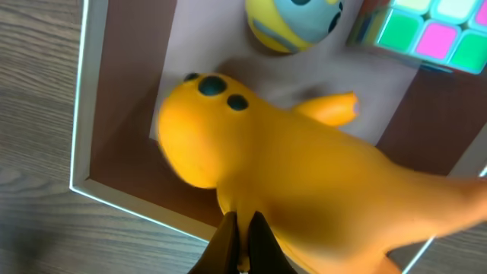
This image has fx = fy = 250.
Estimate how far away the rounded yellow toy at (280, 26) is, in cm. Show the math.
Real span ≈ 4.9 cm
Edges: (250, 26), (335, 26)
Span in the image = 335 − 250 = 85 px
Distance = focal length × real span ÷ span in the image = 250 × 4.9 ÷ 85 = 14.4 cm
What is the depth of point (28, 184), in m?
0.268
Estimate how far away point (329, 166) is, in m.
0.107
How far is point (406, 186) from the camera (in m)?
0.099
